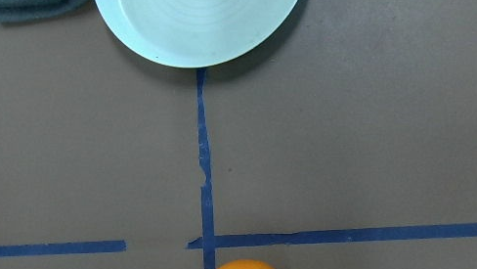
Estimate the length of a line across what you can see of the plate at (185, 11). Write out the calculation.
Real size ~ 15.8 cm
Opposite edges: (100, 11), (289, 11)
Size in the image = 289 - 100 = 189 px
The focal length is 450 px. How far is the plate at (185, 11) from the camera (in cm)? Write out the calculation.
Distance from the camera = focal length * real size / size in the image = 450 * 15.8 / 189 = 37.6 cm
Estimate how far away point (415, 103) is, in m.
0.343
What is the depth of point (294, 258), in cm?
35.4
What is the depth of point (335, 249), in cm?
34.8
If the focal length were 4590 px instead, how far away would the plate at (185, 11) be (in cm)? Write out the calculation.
Distance from the camera = focal length * real size / size in the image = 4590 * 15.8 / 189 = 383.7 cm
